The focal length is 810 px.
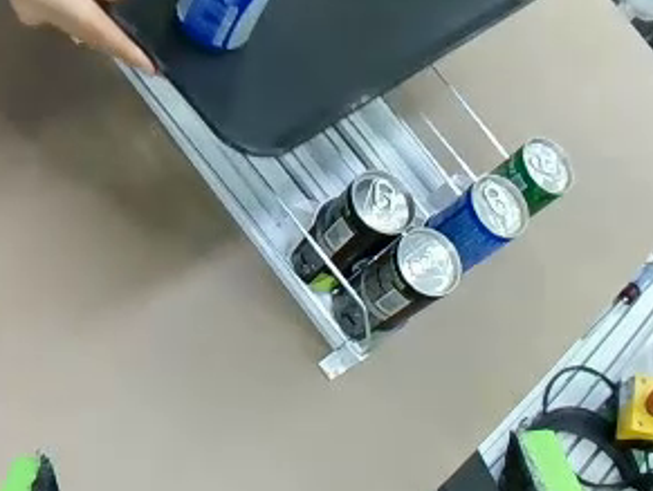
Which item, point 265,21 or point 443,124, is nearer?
point 265,21

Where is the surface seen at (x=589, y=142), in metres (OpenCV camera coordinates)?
(0.306, -0.117, 0.905)

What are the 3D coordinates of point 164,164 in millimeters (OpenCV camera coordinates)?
(-132, -67, 659)

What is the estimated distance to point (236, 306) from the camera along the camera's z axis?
2.087 feet

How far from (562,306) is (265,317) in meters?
0.316

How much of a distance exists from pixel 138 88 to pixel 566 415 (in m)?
0.604

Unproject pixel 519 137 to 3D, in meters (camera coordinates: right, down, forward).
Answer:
(0.209, -0.114, 0.854)

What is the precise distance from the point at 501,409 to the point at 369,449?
0.465 ft

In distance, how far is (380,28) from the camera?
1.942ft

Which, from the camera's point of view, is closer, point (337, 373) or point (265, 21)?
point (265, 21)

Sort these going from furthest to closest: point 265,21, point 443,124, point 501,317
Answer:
point 443,124
point 501,317
point 265,21

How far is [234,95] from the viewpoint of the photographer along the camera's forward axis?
51.8cm

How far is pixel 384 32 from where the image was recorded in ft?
1.941

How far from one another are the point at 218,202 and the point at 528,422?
452 mm

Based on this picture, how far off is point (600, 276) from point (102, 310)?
1.690ft

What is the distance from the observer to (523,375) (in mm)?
732

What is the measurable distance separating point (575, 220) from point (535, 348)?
0.168 metres

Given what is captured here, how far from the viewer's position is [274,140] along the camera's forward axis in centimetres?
51.0

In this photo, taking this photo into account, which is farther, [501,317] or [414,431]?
[501,317]

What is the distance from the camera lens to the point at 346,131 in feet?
2.449

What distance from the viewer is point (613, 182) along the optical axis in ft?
2.939

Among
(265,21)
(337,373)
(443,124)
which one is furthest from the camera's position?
(443,124)

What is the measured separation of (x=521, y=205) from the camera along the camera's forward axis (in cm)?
60.8
